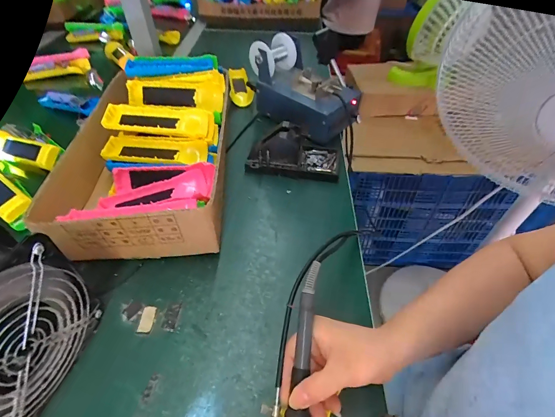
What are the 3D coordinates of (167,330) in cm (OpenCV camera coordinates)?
(-12.4, 13.8, 34.4)

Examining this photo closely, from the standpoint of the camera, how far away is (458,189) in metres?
0.907

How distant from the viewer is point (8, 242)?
10.49 inches

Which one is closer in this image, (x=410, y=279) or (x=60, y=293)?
(x=60, y=293)

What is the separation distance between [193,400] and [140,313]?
117 millimetres

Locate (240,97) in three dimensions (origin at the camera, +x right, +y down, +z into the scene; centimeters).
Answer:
(-8.2, -24.6, 67.6)

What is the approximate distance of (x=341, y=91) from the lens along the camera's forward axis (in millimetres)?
570

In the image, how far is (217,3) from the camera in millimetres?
1010

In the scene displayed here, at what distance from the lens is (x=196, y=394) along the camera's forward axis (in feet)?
0.994

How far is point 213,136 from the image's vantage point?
20.56 inches

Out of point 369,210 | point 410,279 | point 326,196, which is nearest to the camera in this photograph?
point 326,196

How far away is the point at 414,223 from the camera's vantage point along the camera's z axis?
3.453ft

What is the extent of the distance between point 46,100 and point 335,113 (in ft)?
2.023

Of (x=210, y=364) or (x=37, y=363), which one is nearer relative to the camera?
(x=37, y=363)

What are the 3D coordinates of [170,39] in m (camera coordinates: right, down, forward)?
(-0.332, -0.524, 0.942)

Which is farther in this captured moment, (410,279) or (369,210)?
(410,279)

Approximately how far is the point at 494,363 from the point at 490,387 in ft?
0.050

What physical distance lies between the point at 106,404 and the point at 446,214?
40.33 inches

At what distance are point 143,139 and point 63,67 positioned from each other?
0.479m

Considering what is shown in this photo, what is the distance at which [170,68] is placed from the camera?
1.922ft

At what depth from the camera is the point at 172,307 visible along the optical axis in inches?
14.22

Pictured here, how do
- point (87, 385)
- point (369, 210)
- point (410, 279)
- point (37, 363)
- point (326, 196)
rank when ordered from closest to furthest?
point (37, 363)
point (87, 385)
point (326, 196)
point (369, 210)
point (410, 279)

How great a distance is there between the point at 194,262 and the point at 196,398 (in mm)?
162
